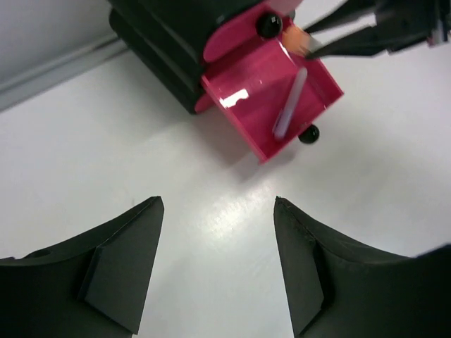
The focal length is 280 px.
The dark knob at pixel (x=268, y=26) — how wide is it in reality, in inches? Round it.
1 inch
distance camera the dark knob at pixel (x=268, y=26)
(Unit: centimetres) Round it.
31 centimetres
